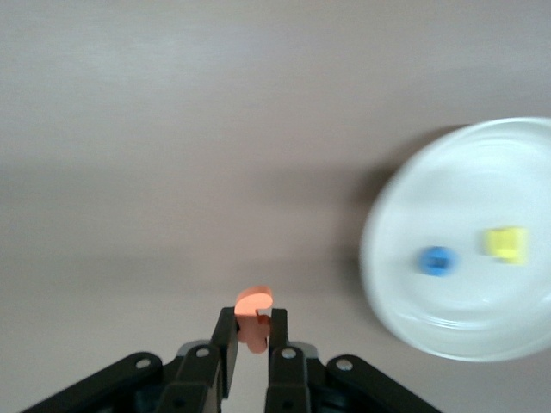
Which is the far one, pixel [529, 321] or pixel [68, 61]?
Pixel [529, 321].
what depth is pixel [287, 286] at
28.8 centimeters.
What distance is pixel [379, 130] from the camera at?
25.2 centimeters.
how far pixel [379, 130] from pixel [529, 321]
21.1 centimeters.
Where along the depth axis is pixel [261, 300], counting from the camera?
15.1 centimeters.
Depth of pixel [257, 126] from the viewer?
25.2 centimeters.
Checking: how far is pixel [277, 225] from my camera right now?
27.3 centimeters.
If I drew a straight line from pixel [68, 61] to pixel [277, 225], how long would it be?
19.8 centimeters.
